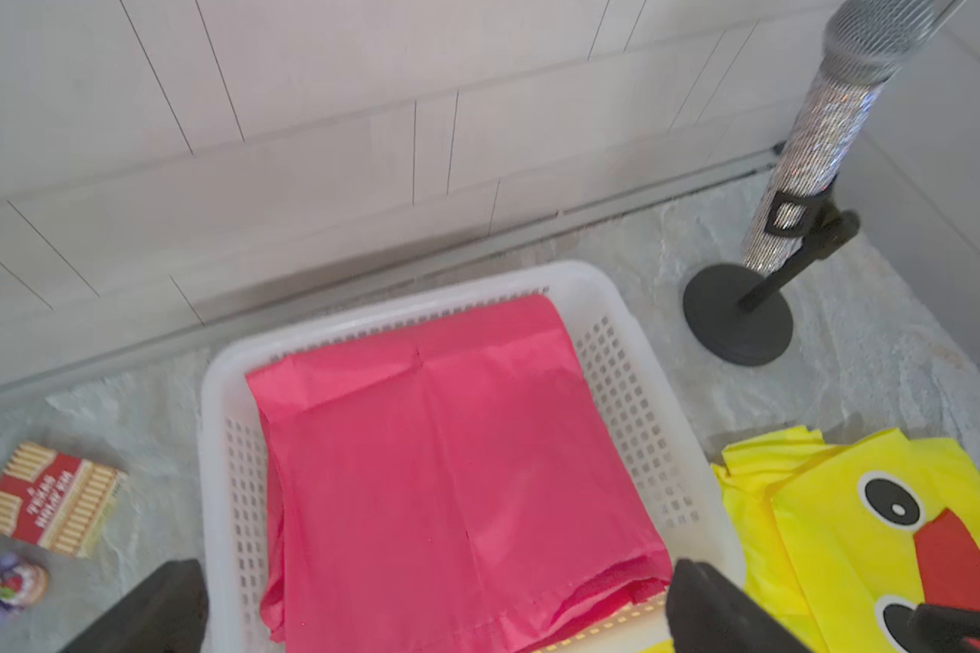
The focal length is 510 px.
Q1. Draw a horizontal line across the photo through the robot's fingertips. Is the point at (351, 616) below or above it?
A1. Below

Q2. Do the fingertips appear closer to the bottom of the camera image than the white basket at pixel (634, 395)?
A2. Yes

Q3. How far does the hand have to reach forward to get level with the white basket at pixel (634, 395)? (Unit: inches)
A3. 10.6 in

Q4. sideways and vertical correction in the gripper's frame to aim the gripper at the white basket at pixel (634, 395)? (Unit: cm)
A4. Right 15.5 cm and down 17.7 cm

